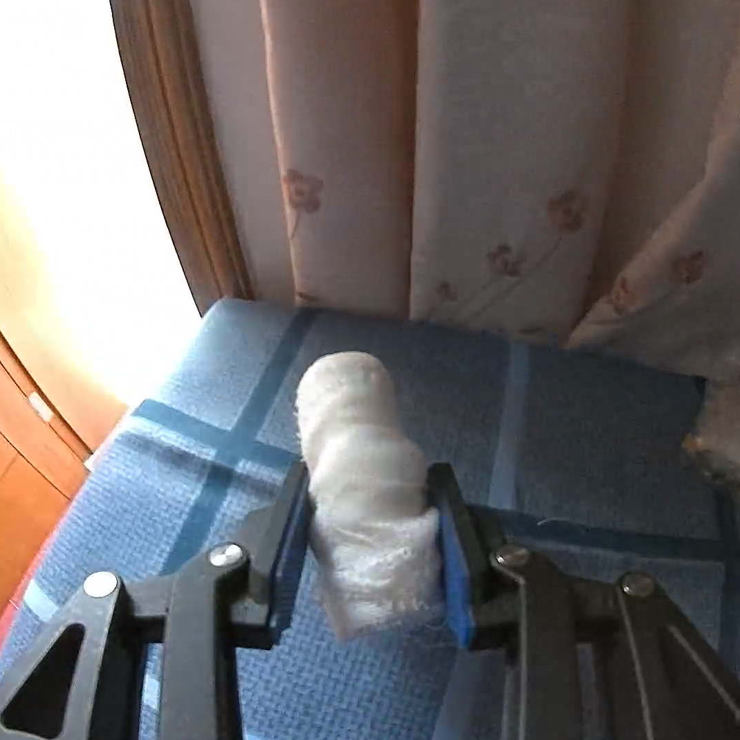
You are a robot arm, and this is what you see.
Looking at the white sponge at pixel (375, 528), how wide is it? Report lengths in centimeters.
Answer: 2.8 centimeters
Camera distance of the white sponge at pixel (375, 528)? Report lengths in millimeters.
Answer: 90 millimeters
